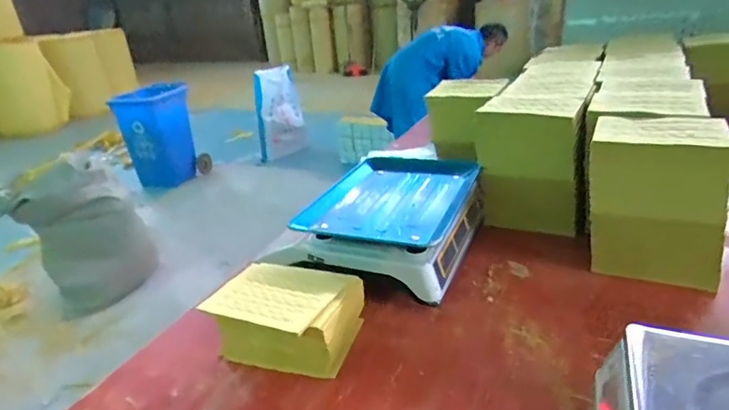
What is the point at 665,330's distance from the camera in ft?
1.45

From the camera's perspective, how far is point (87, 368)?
1773 millimetres

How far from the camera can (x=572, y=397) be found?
51.3cm

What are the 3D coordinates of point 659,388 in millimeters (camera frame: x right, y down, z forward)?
(247, 153, 391)

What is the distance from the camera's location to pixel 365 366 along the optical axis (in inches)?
22.92

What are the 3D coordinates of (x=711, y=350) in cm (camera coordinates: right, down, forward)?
(31.5, 13.1, 42.3)

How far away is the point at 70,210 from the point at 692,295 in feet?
6.93

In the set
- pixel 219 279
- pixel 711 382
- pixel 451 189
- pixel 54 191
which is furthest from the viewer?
pixel 219 279

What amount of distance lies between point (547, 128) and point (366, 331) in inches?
18.20

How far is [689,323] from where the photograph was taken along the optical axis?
620mm

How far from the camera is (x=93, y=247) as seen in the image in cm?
203.7

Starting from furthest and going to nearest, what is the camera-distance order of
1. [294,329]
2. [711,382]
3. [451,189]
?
[451,189] → [294,329] → [711,382]

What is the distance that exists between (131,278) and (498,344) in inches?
79.19

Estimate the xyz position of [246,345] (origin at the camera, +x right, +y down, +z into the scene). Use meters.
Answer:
(-0.149, 0.177, 0.589)

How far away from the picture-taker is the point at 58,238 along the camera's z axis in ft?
6.41

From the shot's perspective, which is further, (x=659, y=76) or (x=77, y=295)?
(x=77, y=295)

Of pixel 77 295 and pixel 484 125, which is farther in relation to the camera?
pixel 77 295

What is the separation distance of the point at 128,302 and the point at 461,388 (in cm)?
206.0

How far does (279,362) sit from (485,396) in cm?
24.9

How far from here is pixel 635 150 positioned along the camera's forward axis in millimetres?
625

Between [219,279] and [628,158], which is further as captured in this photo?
[219,279]

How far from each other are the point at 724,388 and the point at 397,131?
2.57 meters

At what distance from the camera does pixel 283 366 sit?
1.910ft
